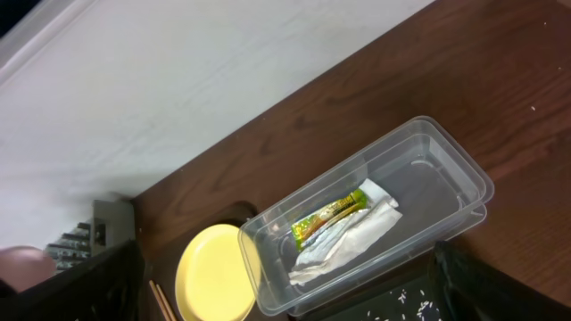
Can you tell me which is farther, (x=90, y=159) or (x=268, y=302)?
(x=90, y=159)

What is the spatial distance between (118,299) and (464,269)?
98mm

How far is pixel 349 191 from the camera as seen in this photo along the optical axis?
0.46 metres

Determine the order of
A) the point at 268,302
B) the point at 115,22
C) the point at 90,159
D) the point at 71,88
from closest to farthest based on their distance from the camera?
the point at 268,302 < the point at 115,22 < the point at 71,88 < the point at 90,159

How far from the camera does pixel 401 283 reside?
1.293 feet

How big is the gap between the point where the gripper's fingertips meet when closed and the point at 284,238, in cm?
41.8

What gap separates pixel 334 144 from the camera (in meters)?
0.53

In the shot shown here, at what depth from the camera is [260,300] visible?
37.1 cm

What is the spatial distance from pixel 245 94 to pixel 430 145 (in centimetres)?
35.5

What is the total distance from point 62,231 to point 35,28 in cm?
54.1

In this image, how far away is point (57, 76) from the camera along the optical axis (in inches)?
17.73

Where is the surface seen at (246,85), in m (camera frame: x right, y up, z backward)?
(-0.071, 0.146, -0.572)

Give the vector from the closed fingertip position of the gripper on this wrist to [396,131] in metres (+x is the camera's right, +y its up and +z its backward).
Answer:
(0.152, 0.072, -0.292)

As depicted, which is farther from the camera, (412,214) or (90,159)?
(90,159)

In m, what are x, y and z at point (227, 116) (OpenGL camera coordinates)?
(-0.119, 0.091, -0.618)

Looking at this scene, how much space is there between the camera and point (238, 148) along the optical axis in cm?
63.4

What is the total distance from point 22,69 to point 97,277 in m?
0.52

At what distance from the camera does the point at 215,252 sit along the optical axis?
554 mm

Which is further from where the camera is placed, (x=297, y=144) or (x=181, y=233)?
(x=181, y=233)

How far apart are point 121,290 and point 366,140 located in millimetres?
470

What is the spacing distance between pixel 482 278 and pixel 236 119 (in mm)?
593

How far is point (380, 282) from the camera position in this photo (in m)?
0.41

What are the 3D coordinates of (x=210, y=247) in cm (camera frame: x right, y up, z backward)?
(-14.2, -17.2, -56.4)

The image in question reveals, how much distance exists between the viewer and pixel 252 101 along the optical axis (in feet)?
2.00

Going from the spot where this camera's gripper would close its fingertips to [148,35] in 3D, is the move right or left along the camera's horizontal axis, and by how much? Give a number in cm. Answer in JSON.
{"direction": "left", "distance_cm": 20.7}

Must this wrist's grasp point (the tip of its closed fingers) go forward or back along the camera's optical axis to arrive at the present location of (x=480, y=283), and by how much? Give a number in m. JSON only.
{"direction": "back", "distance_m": 0.023}

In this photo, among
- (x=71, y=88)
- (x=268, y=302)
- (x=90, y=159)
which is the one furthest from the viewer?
(x=90, y=159)
